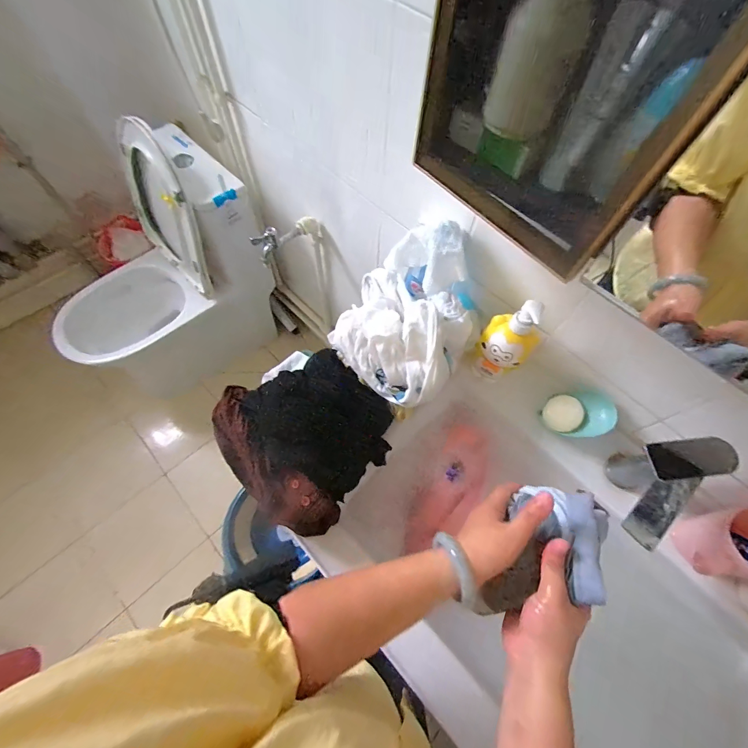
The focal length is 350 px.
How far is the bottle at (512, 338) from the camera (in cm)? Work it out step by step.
Endpoints: (537, 301), (481, 375)
Real size ~ 14.9 cm
Apparent size = sqrt((537 - 481)**2 + (375 - 301)**2) = 93 px
Distance = focal length * real size / apparent size = 350 * 14.9 / 93 = 56.1 cm
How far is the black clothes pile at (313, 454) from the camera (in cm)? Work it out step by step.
Endpoints: (226, 386), (344, 500)
Real size ~ 25.0 cm
Apparent size = sqrt((344 - 226)**2 + (500 - 386)**2) = 164 px
Distance = focal length * real size / apparent size = 350 * 25.0 / 164 = 53.4 cm
